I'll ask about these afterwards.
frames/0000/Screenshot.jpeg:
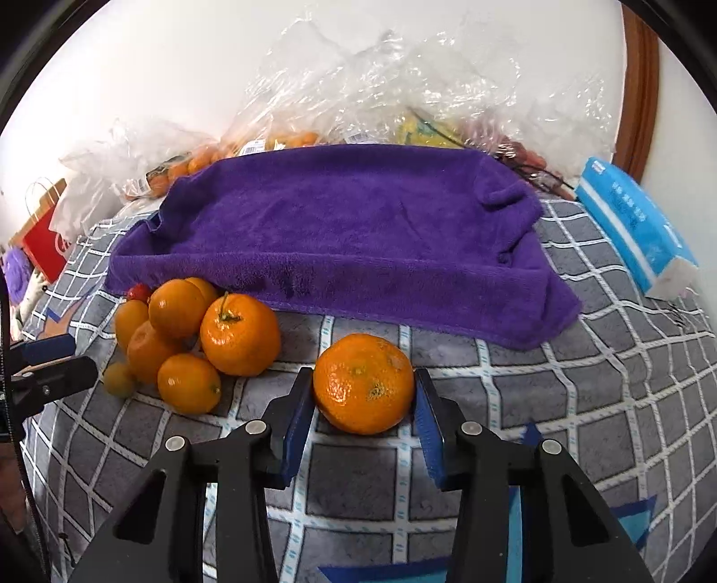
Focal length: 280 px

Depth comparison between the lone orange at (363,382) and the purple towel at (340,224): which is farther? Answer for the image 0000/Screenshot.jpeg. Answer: the purple towel
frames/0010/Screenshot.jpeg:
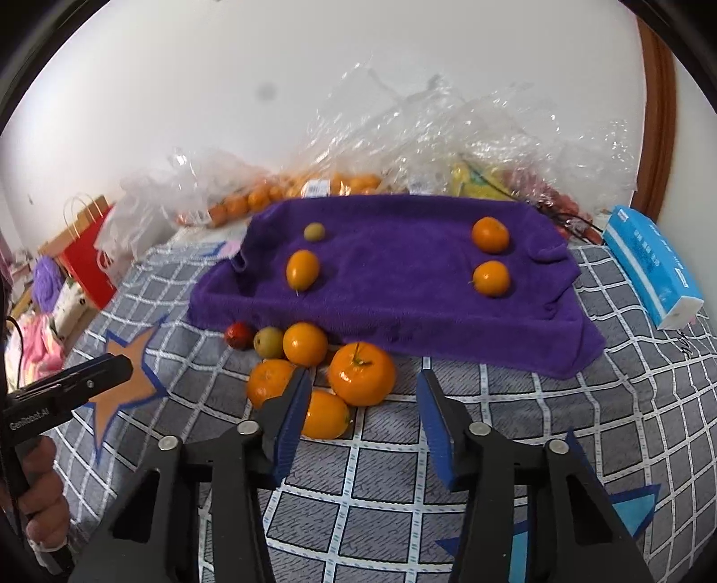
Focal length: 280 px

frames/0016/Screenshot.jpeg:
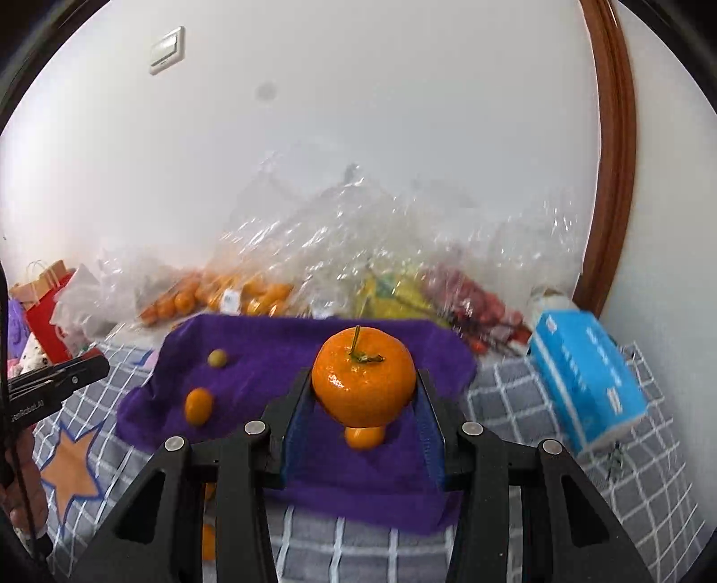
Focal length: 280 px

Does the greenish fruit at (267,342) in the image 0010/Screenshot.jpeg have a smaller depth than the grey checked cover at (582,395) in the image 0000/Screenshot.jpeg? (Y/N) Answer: N
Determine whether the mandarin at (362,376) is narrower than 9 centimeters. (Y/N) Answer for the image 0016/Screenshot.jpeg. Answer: Y
